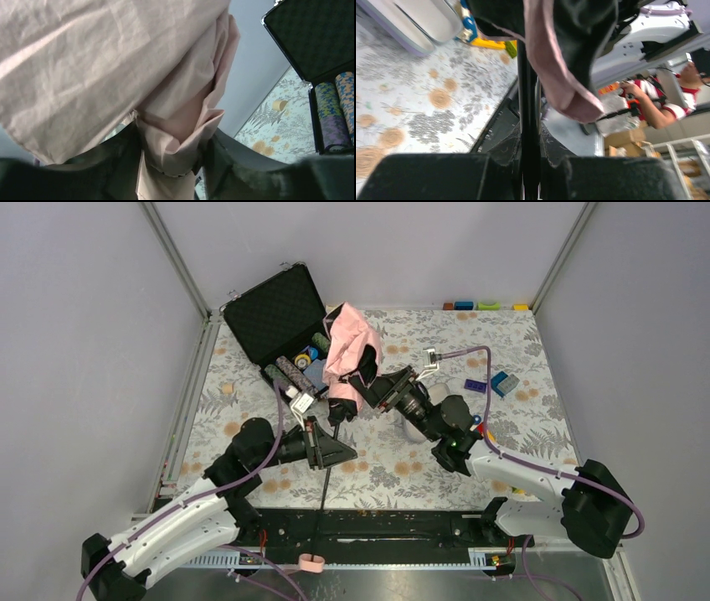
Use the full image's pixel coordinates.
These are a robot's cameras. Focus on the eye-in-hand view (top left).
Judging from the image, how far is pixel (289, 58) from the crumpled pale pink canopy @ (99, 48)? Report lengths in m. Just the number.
0.543
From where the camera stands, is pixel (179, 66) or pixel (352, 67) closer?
pixel (179, 66)
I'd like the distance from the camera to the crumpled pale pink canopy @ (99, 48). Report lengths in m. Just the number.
0.099
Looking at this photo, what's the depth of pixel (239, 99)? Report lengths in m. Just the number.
0.784
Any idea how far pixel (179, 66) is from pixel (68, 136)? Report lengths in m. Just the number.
0.063
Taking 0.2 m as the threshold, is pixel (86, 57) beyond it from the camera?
no
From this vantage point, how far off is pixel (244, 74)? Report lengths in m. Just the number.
0.772
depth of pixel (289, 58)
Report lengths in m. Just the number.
0.533
